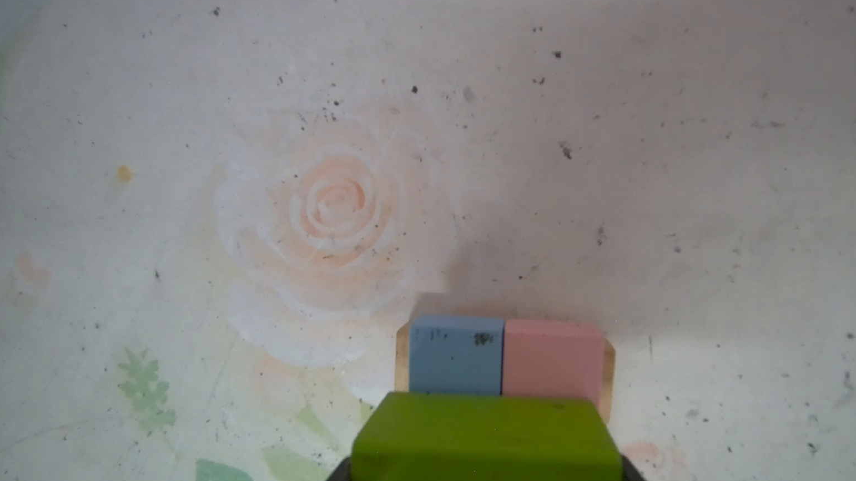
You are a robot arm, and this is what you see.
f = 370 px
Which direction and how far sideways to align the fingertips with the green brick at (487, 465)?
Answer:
0.2 centimeters to the right
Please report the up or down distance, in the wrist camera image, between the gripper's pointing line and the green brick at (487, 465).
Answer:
1.2 centimeters up
